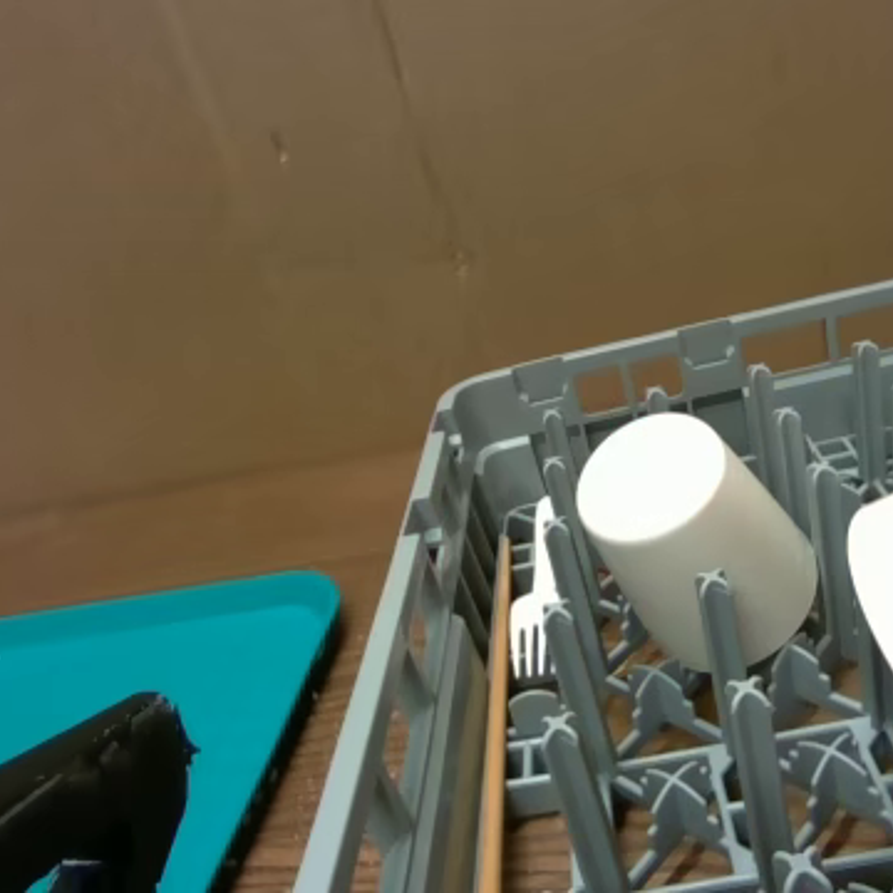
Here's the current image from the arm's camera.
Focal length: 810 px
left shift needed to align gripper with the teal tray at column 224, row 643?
Yes.
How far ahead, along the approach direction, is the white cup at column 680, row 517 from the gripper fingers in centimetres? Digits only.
16.8
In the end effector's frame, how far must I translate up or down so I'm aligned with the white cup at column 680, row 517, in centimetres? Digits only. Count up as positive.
-6.6
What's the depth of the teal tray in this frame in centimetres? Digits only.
46.1
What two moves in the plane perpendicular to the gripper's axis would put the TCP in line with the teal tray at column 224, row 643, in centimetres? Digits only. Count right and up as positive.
[-19.5, -22.5]
